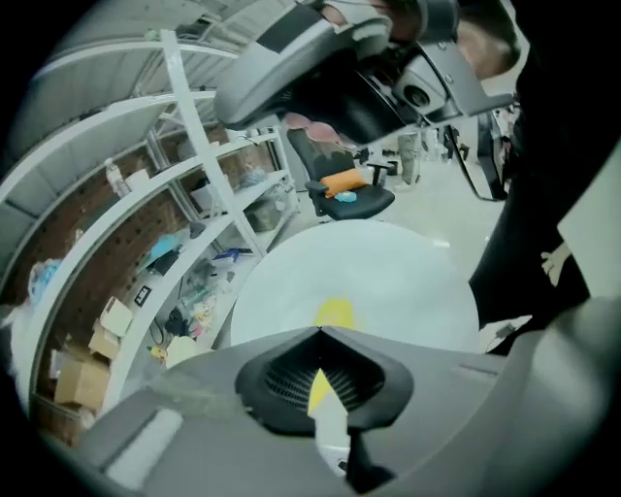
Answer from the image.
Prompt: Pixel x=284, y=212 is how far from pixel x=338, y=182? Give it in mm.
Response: 748 millimetres.

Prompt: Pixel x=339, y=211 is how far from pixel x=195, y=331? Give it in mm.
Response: 1227 millimetres.

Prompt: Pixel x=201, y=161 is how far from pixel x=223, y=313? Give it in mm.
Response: 936 millimetres.

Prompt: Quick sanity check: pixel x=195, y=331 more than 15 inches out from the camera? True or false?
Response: True.

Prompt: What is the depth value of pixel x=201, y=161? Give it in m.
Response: 0.626 metres.

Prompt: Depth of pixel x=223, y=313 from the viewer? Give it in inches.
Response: 32.8 inches.

